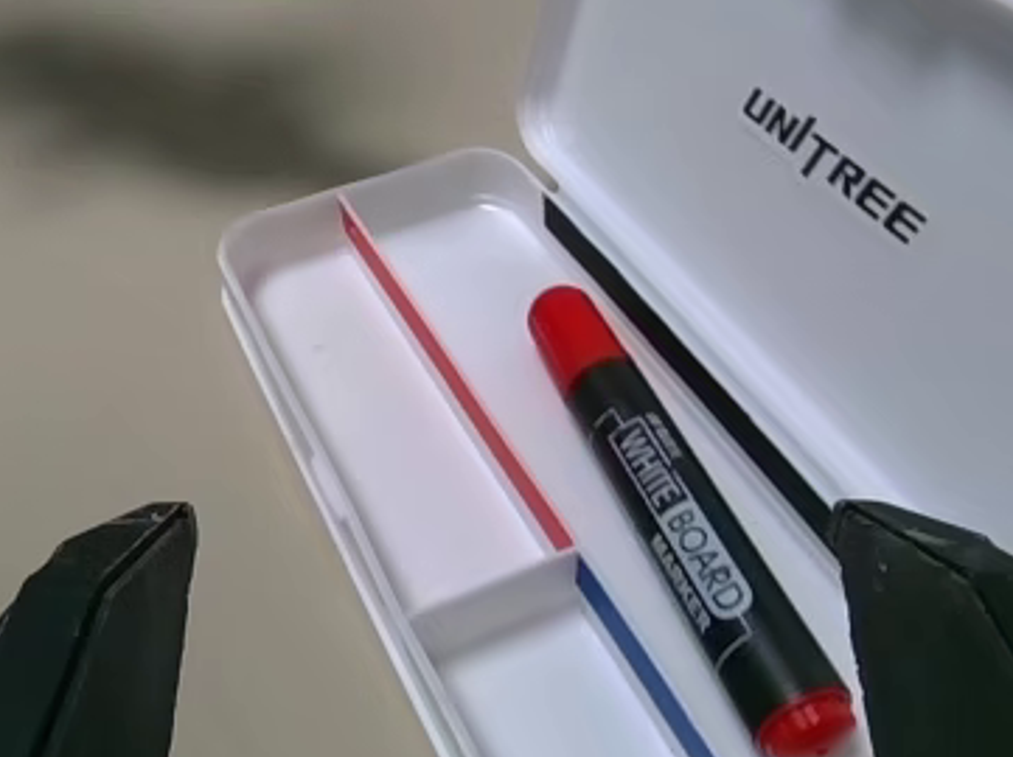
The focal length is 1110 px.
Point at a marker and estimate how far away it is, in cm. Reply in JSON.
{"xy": [767, 660], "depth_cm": 18.4}
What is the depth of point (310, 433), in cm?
23.1
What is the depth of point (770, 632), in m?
0.19
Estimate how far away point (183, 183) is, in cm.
31.8
